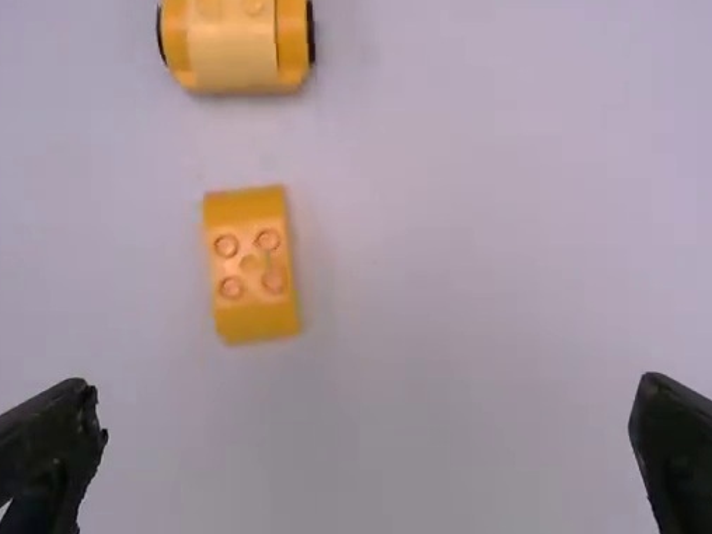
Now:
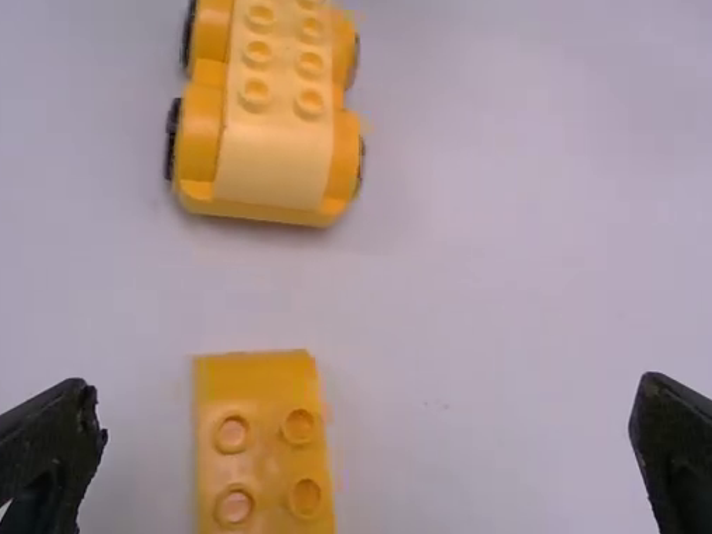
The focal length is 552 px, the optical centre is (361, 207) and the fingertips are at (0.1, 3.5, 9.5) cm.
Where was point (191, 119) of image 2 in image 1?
[169, 22]
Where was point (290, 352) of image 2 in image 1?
[268, 188]
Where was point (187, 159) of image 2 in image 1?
[171, 55]
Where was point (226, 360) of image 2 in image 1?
[221, 199]
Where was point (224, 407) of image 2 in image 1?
[221, 229]
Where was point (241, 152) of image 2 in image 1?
[204, 49]
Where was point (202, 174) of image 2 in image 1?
[184, 65]
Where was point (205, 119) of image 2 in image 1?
[176, 24]
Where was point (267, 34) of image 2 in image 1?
out of view
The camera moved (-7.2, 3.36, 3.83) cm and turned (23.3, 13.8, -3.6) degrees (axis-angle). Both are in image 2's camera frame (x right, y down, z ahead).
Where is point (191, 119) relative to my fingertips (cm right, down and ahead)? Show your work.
Match in image 1: (169, 22)
Lens distortion: small
Without the rotation = (169, 22) rotated by (-23.3, -13.8, 3.6) degrees = (25, 230)
Parallax in x = 25 - 191 = -166 px
Pixels from centre = 25 - 361 = -336 px
Depth = (focal length · move right - pixels from centre · move ahead) / parallax = (552 · (-7.2) - (-336) · 3.83) / (-166) = (-3974.4 - (-1286.88)) / (-166) = -2687.52 / (-166) = 16.2 cm
Right of the camera = (x - centre x) · depth / focal length = (191 - 361) · 16.2 / 552 = -5.0 cm
Down from the camera = (y - centre y) · depth / focal length = (119 - 207) · 16.2 / 552 = -2.6 cm
From the fingertips = (right, down, depth) - fingertips = (-5.0, -2.6, 16.2) - (0.1, 3.5, 9.5) = (-5.1, -6.1, 6.7) cm
Would the fingertips close on that exact spot? no
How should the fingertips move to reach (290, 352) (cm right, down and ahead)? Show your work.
Match in image 1: (268, 188)
Lens distortion: small
Without the rotation = (268, 188) rotated by (-23.3, -13.8, 3.6) degrees = (102, 420)
Parallax in x = 102 - 290 = -188 px
Pixels from centre = 102 - 361 = -259 px
Depth = (focal length · move right - pixels from centre · move ahead) / parallax = (552 · (-7.2) - (-259) · 3.83) / (-188) = (-3974.4 - (-991.97)) / (-188) = -2982.43 / (-188) = 15.9 cm
Right of the camera = (x - centre x) · depth / focal length = (290 - 361) · 15.9 / 552 = -2.0 cm
Down from the camera = (y - centre y) · depth / focal length = (352 - 207) · 15.9 / 552 = 4.2 cm
From the fingertips = (right, down, depth) - fingertips = (-2.0, 4.2, 15.9) - (0.1, 3.5, 9.5) = (-2.1, 0.7, 6.4) cm
Would the fingertips close on that exact spot? no
